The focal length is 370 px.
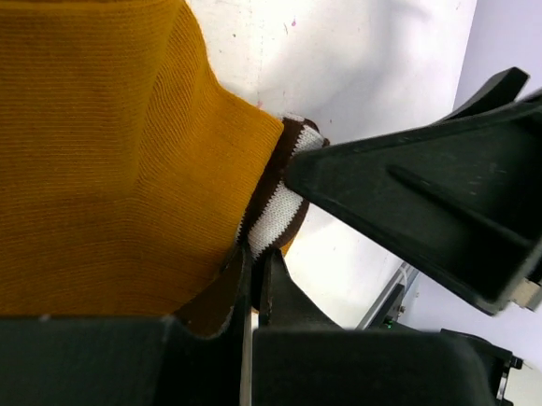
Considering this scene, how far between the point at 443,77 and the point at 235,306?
0.454 meters

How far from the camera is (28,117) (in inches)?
3.24

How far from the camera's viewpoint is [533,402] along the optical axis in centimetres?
34.2

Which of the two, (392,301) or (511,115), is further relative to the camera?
(392,301)

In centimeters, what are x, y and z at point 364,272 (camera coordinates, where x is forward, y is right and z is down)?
(36.7, 9.5, 7.0)

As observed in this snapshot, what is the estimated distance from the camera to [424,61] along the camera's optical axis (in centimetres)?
35.4

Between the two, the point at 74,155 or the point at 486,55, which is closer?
the point at 74,155

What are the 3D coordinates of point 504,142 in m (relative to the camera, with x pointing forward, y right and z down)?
(0.117, 0.076, -0.020)

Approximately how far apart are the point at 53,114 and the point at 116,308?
0.063 metres

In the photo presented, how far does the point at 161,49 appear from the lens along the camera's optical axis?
100 mm

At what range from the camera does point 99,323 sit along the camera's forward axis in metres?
0.034

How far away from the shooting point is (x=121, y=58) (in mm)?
90

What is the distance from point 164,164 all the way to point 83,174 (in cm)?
2.6

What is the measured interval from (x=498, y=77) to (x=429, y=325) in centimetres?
67.8

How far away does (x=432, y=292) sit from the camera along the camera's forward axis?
71.8 cm

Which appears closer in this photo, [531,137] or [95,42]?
[95,42]

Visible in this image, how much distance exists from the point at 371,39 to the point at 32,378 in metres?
0.252

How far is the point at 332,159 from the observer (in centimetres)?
12.3

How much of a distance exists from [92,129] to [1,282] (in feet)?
0.142

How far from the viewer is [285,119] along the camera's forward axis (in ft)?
0.494

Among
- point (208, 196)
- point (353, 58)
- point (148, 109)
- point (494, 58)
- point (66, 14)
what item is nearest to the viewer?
point (66, 14)

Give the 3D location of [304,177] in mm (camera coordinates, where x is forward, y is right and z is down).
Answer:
(125, 11, -9)

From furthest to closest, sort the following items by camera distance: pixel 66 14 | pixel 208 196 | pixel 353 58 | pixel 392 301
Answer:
pixel 392 301 > pixel 353 58 > pixel 208 196 > pixel 66 14
